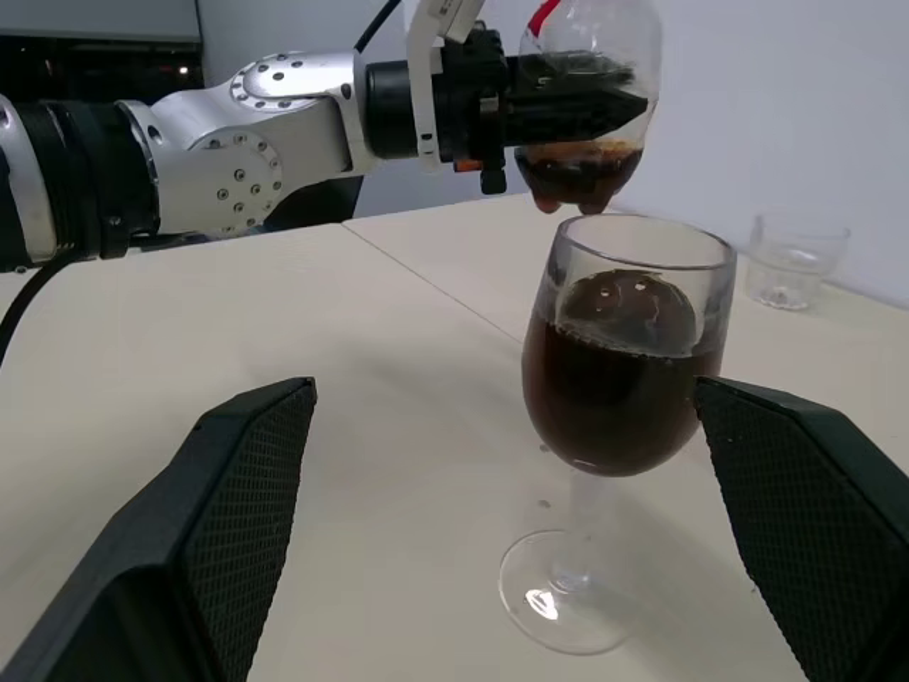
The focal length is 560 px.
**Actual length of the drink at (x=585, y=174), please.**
I make the drink at (x=585, y=174) about 0.056 metres.

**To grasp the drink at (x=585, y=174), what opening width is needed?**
About 0.033 metres, judging by the image.

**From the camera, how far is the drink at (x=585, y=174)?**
It's roughly 0.288 metres from the lens.

